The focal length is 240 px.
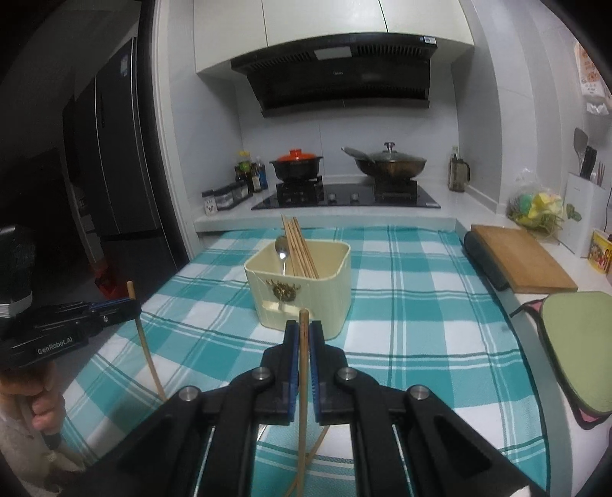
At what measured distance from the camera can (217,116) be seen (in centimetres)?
100.4

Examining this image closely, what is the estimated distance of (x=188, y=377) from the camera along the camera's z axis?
1.088 ft

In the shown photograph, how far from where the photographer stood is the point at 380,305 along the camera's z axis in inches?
17.39

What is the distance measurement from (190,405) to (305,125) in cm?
137.0

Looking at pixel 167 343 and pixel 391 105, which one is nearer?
pixel 167 343

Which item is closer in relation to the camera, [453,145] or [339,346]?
[339,346]

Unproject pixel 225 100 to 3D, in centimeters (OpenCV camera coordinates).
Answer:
(-43.3, -92.4, 103.9)

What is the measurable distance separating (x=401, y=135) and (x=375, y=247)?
817 mm

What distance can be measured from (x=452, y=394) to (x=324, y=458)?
194 mm

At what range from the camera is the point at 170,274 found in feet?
3.512

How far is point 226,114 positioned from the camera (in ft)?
3.527

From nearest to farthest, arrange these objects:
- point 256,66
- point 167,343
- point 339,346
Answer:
point 339,346, point 167,343, point 256,66

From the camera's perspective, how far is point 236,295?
20.81 inches

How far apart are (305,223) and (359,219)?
0.619 ft

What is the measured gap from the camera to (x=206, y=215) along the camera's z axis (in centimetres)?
99.1

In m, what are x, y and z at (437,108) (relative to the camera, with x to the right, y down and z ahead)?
(0.725, -0.838, 0.893)

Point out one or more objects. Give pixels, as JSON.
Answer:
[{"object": "dark fridge", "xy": [111, 153]}]

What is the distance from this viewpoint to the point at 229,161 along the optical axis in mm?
1168
